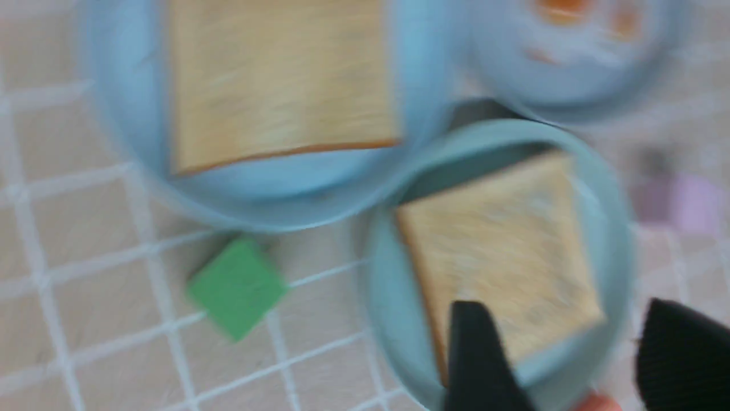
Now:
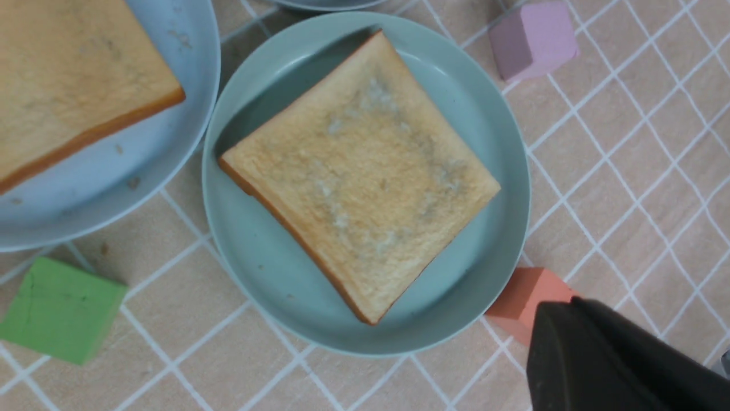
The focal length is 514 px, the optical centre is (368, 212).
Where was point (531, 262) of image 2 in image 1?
[597, 389]
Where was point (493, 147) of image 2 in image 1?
[603, 278]
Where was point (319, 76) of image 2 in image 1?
[489, 162]
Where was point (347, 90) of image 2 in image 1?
[516, 189]
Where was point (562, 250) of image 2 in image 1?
[622, 389]
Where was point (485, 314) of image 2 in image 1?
out of view
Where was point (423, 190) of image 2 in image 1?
[543, 298]
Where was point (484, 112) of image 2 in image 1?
[608, 245]
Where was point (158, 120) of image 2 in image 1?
[354, 152]
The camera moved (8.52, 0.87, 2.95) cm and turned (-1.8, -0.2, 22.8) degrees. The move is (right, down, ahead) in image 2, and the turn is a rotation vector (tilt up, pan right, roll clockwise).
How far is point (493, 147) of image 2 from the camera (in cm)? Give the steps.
In image 1: (603, 278)
Lens distortion: small
Corrected for the turn = (603, 278) rotated by (1.8, 0.2, -22.8) degrees = (609, 166)
Parallax in x = 609 - 493 = 116 px
Pixels from centre = 609 - 368 = 241 px
Depth = (focal length * move right - pixels from centre * move ahead) / parallax = (514 * 8.52 - 241 * 2.95) / 116 = (4379.28 - 710.95) / 116 = 3668.33 / 116 = 31.6 cm
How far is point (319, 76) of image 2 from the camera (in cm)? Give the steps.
In image 1: (489, 162)
Lens distortion: small
Corrected for the turn = (489, 162) rotated by (1.8, 0.2, -22.8) degrees = (459, 102)
Parallax in x = 459 - 319 = 140 px
Pixels from centre = 459 - 368 = 91 px
Depth = (focal length * move right - pixels from centre * move ahead) / parallax = (514 * 8.52 - 91 * 2.95) / 140 = (4379.28 - 268.45) / 140 = 4110.83 / 140 = 29.4 cm
